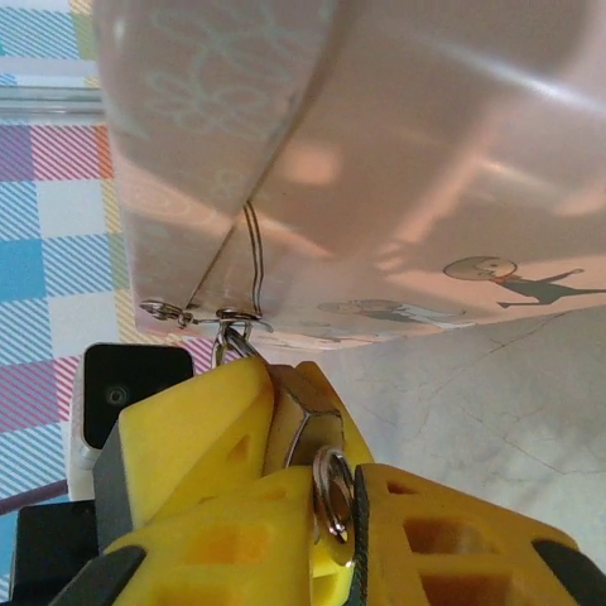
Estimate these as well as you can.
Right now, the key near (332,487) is 8 mm from the gripper tips.
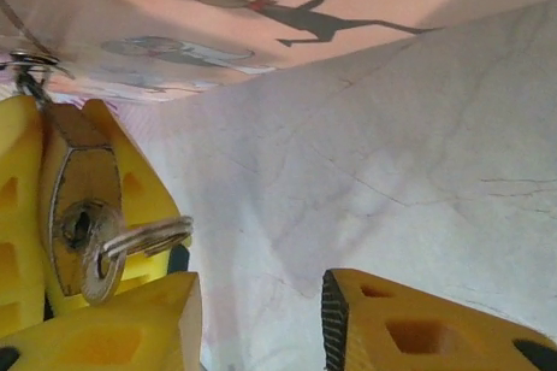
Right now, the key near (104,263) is 31 mm from the gripper tips.
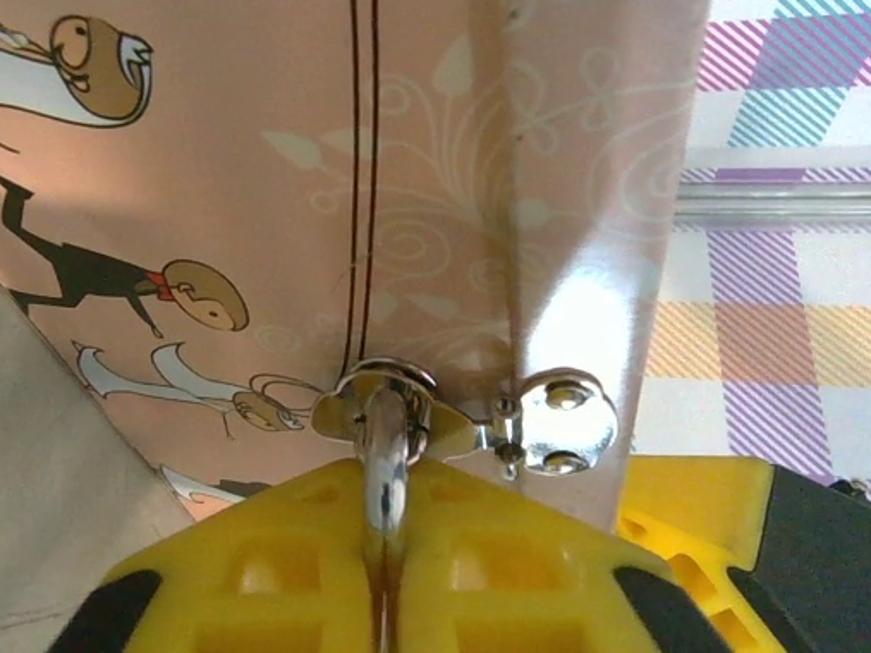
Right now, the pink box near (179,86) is 61 mm from the gripper tips.
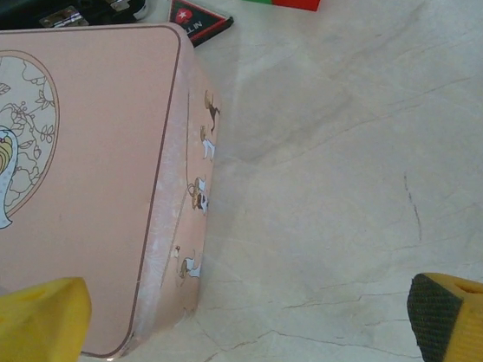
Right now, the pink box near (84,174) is 126 mm from the gripper tips.
